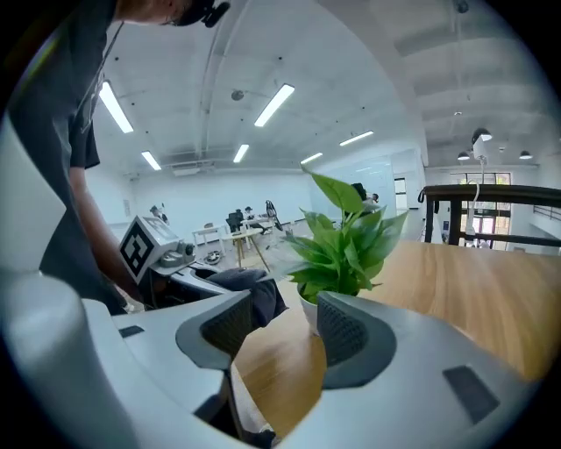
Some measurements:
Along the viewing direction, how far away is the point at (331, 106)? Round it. 108 in
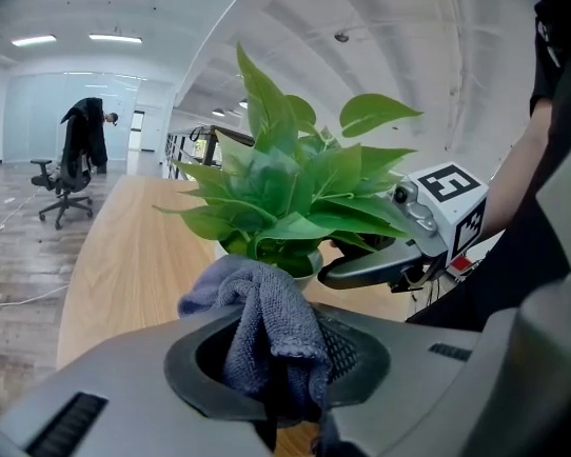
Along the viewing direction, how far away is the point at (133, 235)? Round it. 8 in
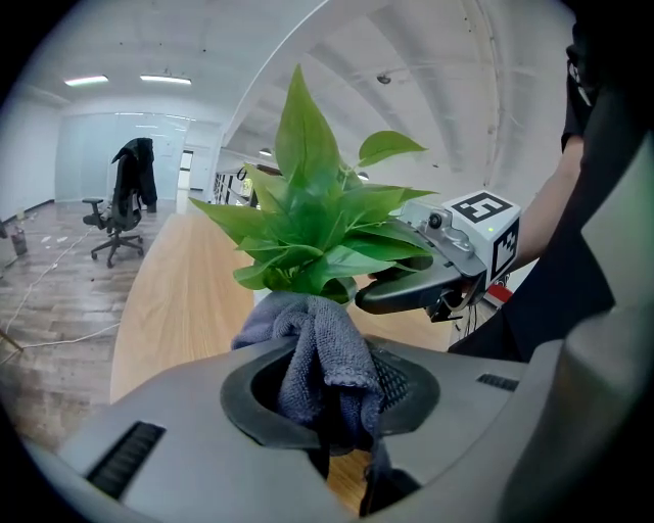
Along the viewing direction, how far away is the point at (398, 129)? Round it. 130 in
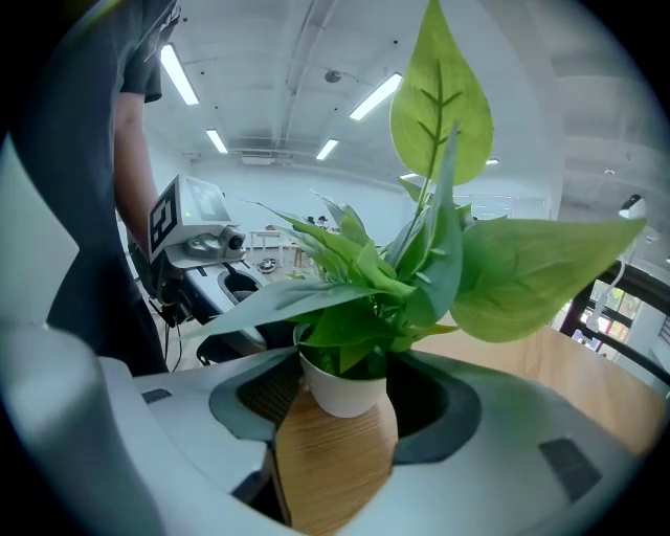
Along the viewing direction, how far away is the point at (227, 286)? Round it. 6 in
